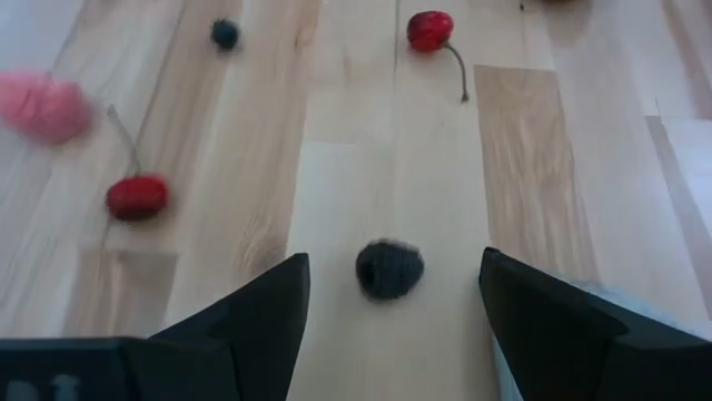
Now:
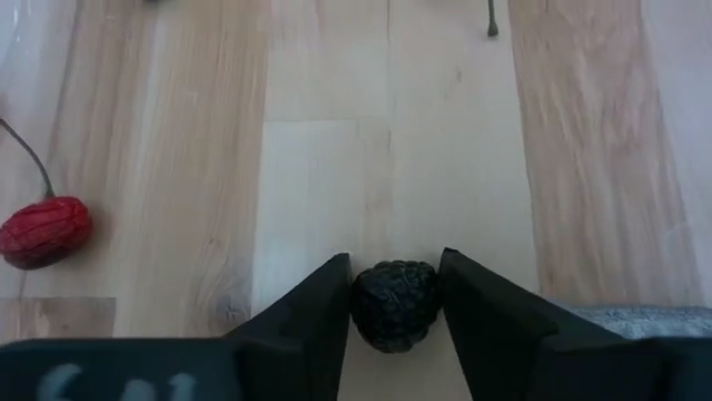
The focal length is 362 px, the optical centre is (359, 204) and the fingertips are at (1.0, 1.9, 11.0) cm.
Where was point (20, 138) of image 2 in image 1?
[121, 125]
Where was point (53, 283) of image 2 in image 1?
[129, 240]
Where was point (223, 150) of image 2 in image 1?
[270, 157]
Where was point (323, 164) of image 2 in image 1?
[343, 174]
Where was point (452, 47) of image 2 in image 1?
[437, 105]
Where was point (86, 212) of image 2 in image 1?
[164, 188]
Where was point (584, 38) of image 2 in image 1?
[525, 109]
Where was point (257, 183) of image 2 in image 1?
[295, 181]
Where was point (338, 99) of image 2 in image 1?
[356, 131]
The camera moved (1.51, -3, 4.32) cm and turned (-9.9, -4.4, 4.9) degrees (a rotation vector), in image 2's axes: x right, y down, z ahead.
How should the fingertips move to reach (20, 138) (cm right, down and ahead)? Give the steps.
Same point in image 1: (121, 125)
Lens distortion: small
Corrected for the turn = (121, 125) rotated by (9.9, 4.4, -4.9) degrees = (140, 82)
Disparity in x = 140 − 20 = 120 px
Pixels from centre = 140 − 359 = -219 px
Depth = (focal length × move right − pixels from centre × move ahead) ÷ disparity = (362 × 1.51 − (-219) × 4.32) ÷ 120 = (546.62 − (-946.08)) ÷ 120 = 1492.7 ÷ 120 = 12.4 cm
Right of the camera ≈ -11.8 cm
Down from the camera ≈ -2.3 cm
Offset = (right, down, depth) − fingertips = (-11.8, -2.3, 12.4) − (1.0, 1.9, 11.0) = (-12.8, -4.2, 1.4) cm
Between the fingers? no
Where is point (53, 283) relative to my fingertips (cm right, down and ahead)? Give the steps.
Same point in image 1: (129, 240)
Lens distortion: small
Corrected for the turn = (129, 240) rotated by (9.9, 4.4, -4.9) degrees = (169, 195)
Disparity in x = 169 − 53 = 116 px
Pixels from centre = 169 − 359 = -190 px
Depth = (focal length × move right − pixels from centre × move ahead) ÷ disparity = (362 × 1.51 − (-190) × 4.32) ÷ 116 = (546.62 − (-820.8)) ÷ 116 = 1367.42 ÷ 116 = 11.8 cm
Right of the camera = (x − centre x) × depth ÷ focal length = (53 − 359) × 11.8 ÷ 362 = -10.0 cm
Down from the camera = (y − centre y) × depth ÷ focal length = (283 − 204) × 11.8 ÷ 362 = 2.6 cm
Offset = (right, down, depth) − fingertips = (-10.0, 2.6, 11.8) − (1.0, 1.9, 11.0) = (-11.0, 0.7, 0.8) cm
Between the fingers? no
